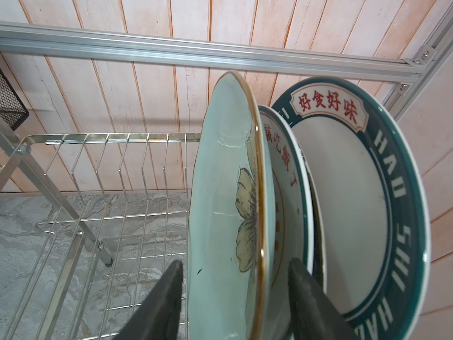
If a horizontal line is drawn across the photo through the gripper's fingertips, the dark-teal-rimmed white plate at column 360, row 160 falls above it.
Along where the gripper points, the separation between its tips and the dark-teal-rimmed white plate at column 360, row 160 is 4.5 cm.
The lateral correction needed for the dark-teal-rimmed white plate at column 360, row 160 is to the right.
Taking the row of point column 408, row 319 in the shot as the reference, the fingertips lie above it.
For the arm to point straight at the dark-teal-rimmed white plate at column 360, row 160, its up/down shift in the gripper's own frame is 2.8 cm up.
